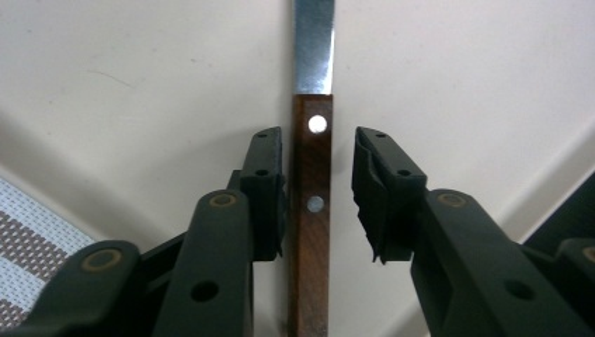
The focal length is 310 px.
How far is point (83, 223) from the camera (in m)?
0.085
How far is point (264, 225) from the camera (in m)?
0.073
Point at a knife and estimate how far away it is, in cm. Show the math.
Pixel: (310, 312)
Edge pixels: (291, 168), (330, 168)
Size in the image = 330 - 291 = 39 px
Real size ≈ 1.2 cm
Distance = focal length * real size / size in the image = 310 * 1.2 / 39 = 9.5 cm
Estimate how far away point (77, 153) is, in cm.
8.9
